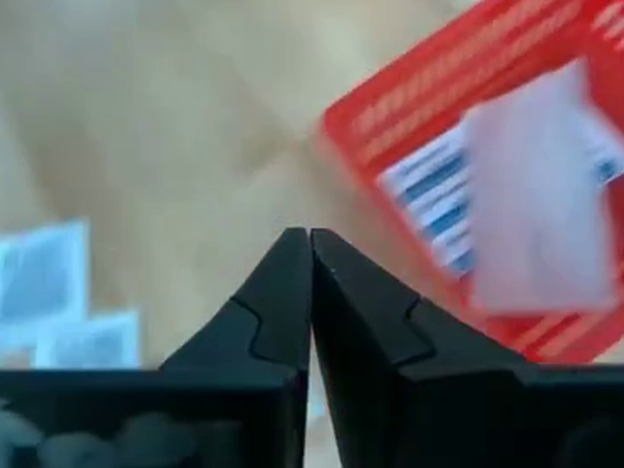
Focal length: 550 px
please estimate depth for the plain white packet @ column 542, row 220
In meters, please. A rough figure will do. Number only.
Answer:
0.22
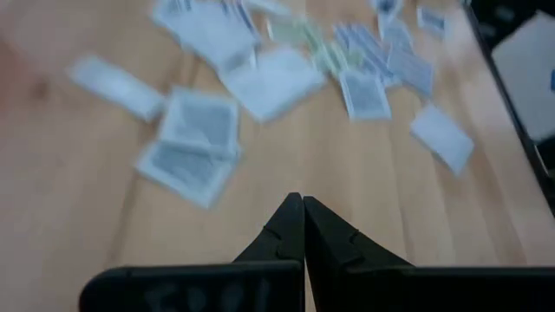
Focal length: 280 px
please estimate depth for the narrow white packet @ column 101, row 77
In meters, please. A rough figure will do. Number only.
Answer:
0.19
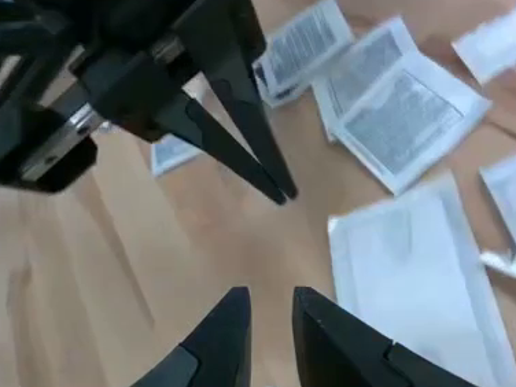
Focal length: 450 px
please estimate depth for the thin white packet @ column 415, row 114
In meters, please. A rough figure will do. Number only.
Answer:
0.19
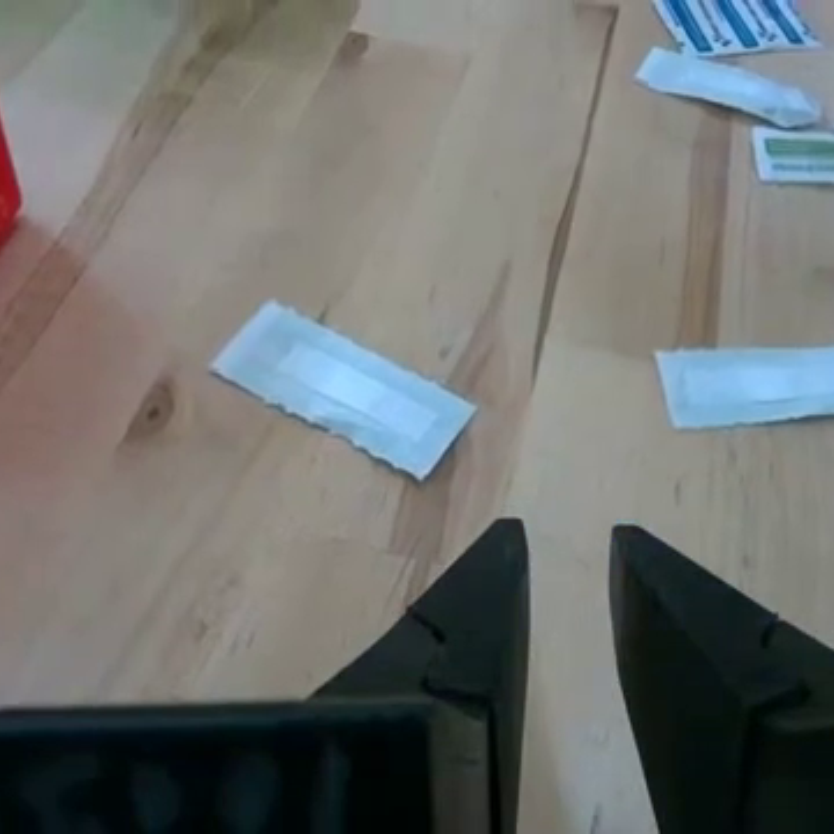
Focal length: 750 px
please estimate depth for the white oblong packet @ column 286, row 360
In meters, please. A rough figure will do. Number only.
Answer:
0.18
